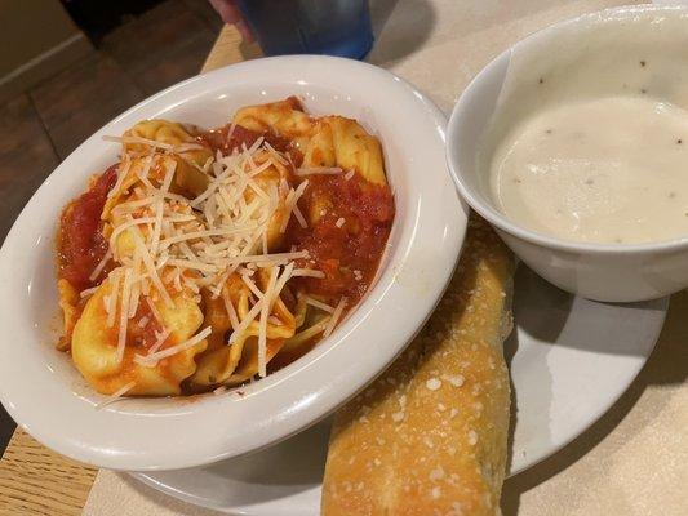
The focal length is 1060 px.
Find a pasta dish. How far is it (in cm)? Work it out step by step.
Position in the image: (220, 249)
Edges: (60, 342), (380, 156)
Span in the image = √((380 − 60)² + (342 − 156)²) = 370 px
Actual span ≈ 14.0 cm
Distance = focal length × actual span ÷ span in the image = 1060 × 14.0 ÷ 370 = 40.1 cm
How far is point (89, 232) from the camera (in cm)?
43.0
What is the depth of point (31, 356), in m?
0.394
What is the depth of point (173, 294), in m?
0.380
